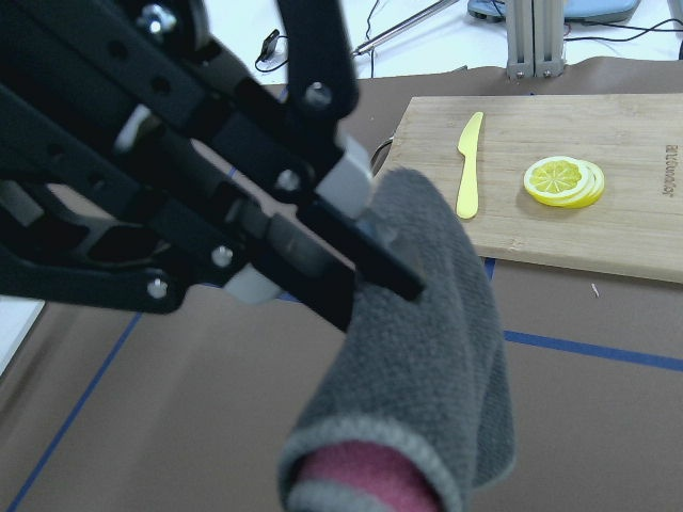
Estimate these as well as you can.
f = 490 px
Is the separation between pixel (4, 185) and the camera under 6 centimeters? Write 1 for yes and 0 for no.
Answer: 0
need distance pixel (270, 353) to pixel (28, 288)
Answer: Around 41.0 centimeters, point to point.
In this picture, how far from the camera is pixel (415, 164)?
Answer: Looks like 59.4 centimeters.
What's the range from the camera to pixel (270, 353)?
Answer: Estimated at 51.2 centimeters.
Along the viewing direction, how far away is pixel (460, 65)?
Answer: Its depth is about 89.8 centimeters.
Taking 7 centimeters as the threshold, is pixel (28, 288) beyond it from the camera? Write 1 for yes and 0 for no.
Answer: 1
